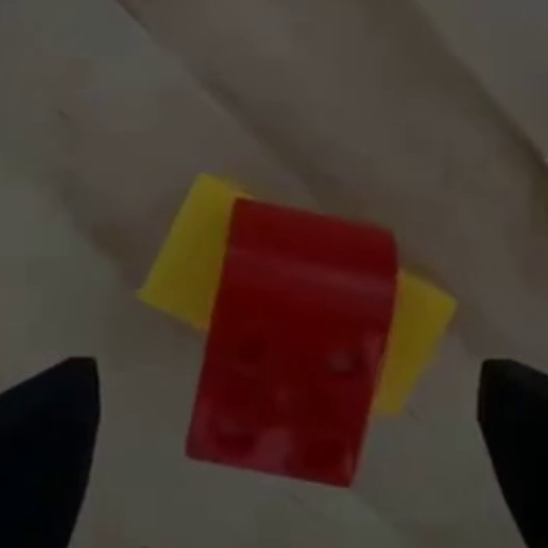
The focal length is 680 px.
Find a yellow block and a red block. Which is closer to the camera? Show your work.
Yellow block: pixel (181, 264), depth: about 13.8 cm
Red block: pixel (291, 339), depth: about 11.6 cm
Compare the depths: 11.6 < 13.8
Closer to the camera: red block
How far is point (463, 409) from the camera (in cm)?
17.3
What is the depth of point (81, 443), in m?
0.096
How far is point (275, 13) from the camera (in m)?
0.158
